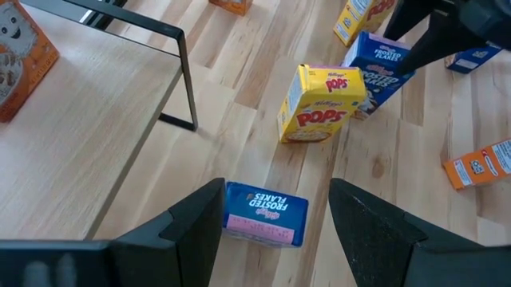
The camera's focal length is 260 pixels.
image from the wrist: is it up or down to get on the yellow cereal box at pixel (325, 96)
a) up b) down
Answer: a
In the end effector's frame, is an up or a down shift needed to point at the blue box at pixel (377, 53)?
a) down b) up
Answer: b
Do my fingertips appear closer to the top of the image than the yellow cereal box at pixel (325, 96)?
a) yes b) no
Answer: b
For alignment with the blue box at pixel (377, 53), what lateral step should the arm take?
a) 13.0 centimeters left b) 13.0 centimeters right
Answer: b
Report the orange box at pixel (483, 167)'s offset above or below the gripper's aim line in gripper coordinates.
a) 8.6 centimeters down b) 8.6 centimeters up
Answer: a
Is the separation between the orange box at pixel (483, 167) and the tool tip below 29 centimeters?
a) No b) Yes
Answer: a
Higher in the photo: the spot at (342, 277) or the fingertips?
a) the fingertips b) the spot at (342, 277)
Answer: a
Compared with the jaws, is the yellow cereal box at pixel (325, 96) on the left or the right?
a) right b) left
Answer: a
